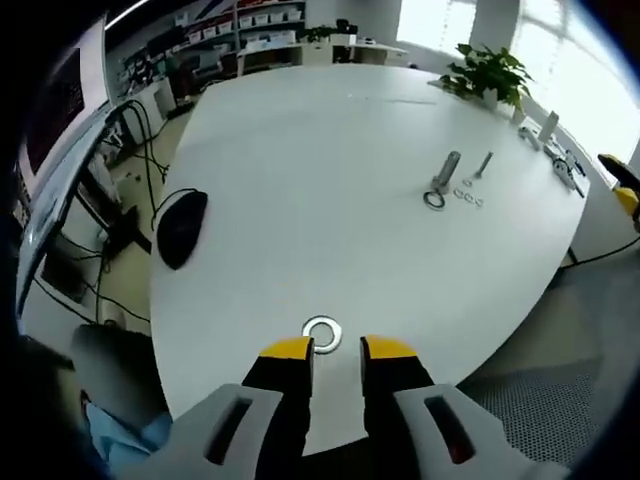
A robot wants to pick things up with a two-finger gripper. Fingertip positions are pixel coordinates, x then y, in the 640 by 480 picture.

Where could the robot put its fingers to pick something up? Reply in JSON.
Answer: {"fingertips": [[429, 169], [465, 178]]}

